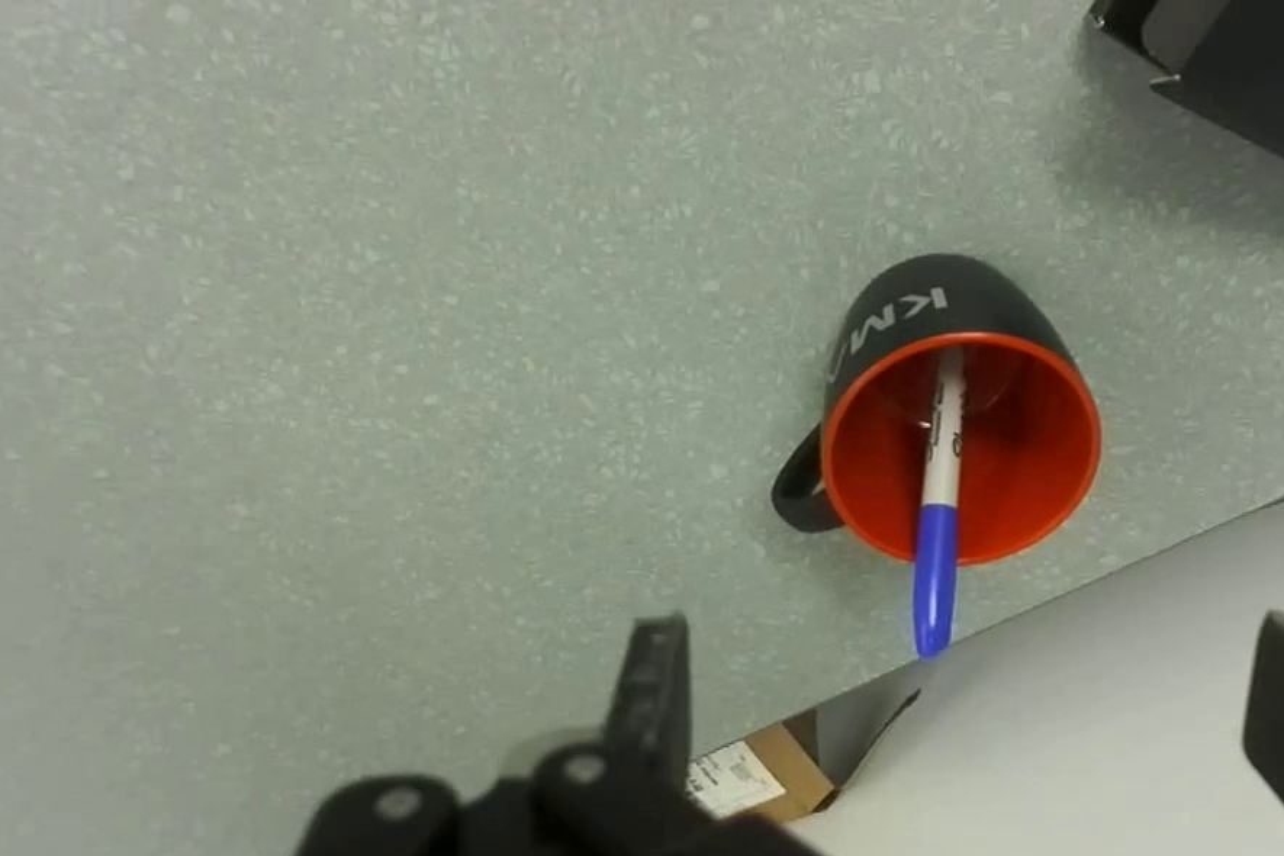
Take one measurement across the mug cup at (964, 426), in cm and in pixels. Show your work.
True size ≈ 9.3 cm
Endpoints: (826, 368), (1091, 480)
Apparent size = √((1091 − 826)² + (480 − 368)²) = 288 px
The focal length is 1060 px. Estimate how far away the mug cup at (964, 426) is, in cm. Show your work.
Depth = focal length × true size ÷ apparent size = 1060 × 9.3 ÷ 288 = 34.2 cm
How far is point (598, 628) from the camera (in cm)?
50.7
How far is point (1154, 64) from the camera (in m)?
0.342
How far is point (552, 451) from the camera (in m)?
0.449
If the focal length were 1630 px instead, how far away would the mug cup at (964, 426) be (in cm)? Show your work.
Depth = focal length × true size ÷ apparent size = 1630 × 9.3 ÷ 288 = 52.6 cm
